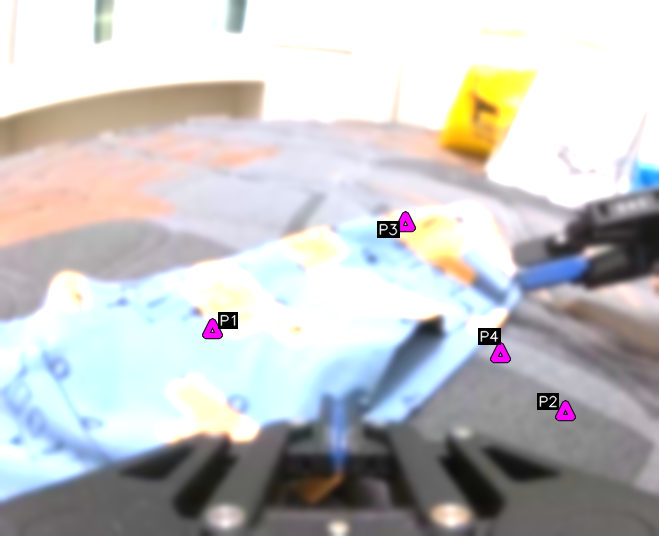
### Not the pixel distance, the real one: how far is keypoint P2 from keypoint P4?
5.5 centimeters

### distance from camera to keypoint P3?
29.8 centimeters

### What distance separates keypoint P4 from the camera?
21.0 centimeters

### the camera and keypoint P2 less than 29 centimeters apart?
yes

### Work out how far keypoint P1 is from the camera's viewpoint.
20.5 centimeters

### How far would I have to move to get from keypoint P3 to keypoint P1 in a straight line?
17.1 centimeters

